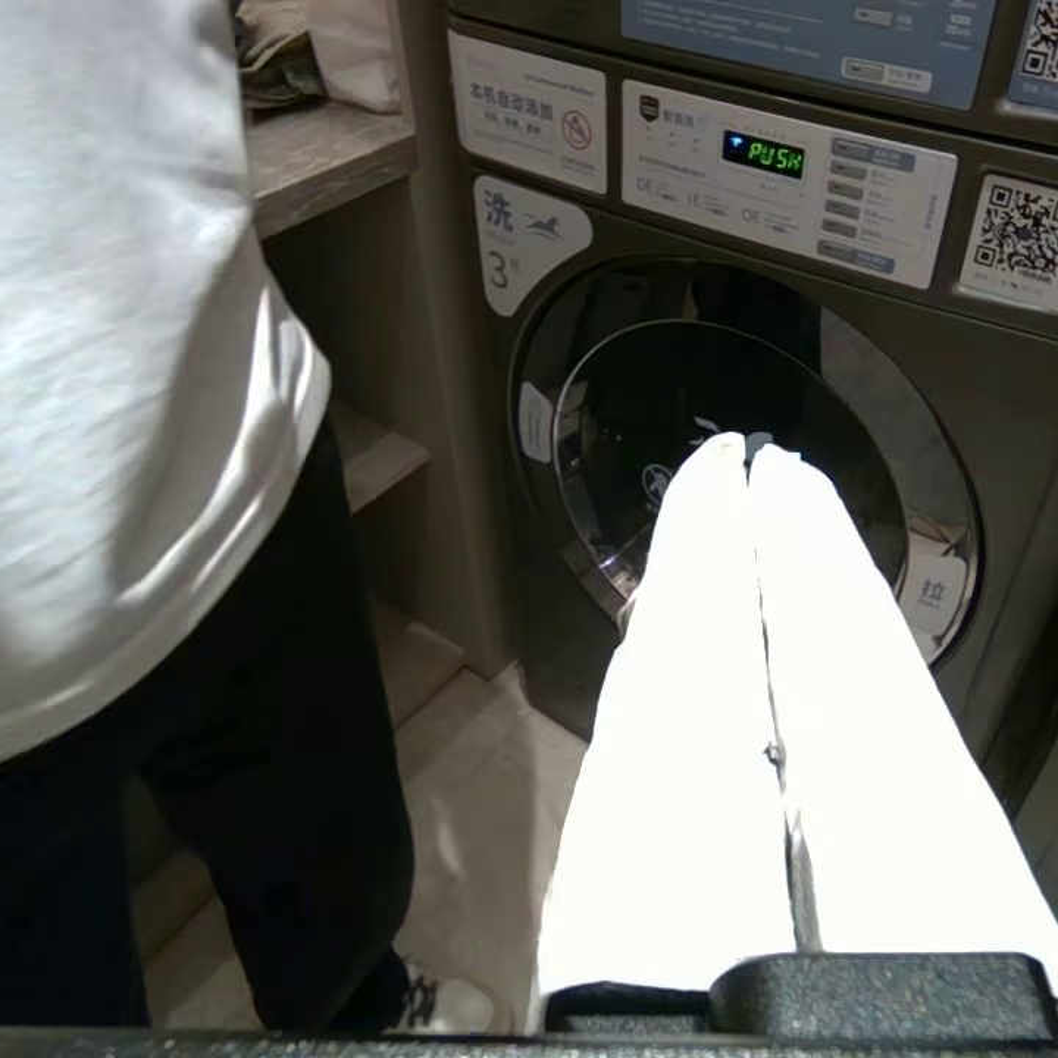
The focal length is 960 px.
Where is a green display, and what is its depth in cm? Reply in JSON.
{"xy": [753, 152], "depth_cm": 76.3}
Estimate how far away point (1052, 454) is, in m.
0.797
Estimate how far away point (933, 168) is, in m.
0.696
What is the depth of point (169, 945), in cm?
126.2
